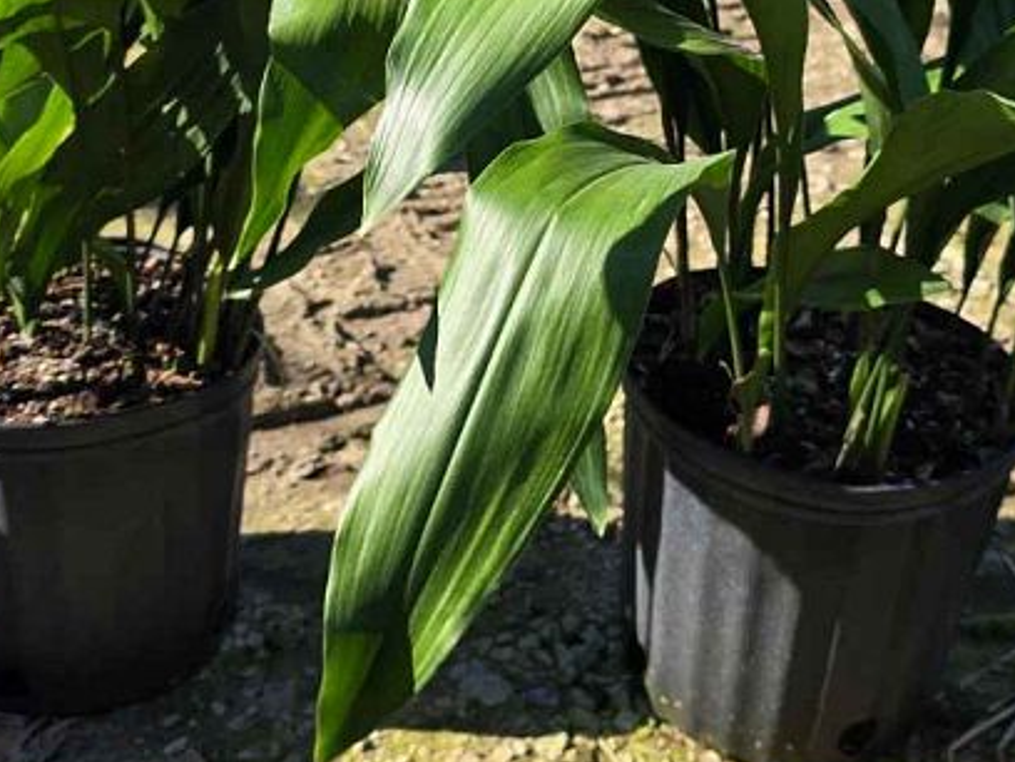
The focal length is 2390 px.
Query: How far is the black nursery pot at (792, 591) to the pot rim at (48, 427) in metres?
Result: 0.53 m
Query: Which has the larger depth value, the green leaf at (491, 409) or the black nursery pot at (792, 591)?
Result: the black nursery pot
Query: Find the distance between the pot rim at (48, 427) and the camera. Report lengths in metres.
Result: 1.64 m
